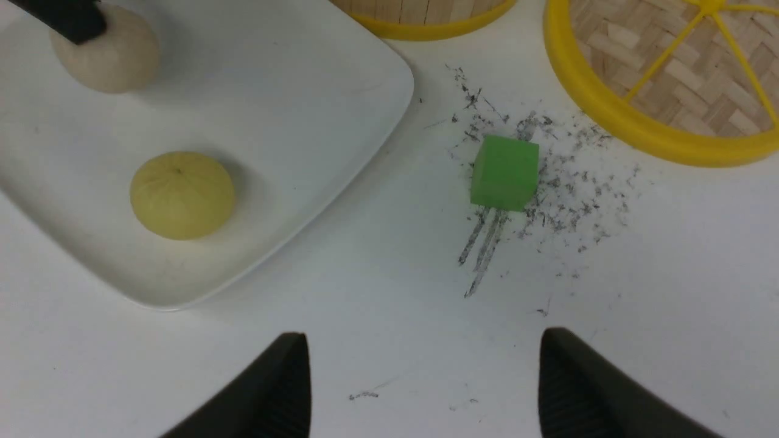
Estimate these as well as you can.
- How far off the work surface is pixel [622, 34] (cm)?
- It's 2.7 cm up.
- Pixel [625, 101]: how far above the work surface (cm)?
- Its height is 1.9 cm.
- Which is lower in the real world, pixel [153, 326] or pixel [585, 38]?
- Pixel [153, 326] is lower.
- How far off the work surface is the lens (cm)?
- The camera is at 32.9 cm.
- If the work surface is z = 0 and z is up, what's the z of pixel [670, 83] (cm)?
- Its height is 2.6 cm.
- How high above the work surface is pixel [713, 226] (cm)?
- Its height is 0.0 cm.
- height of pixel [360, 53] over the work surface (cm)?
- It's 1.6 cm up.
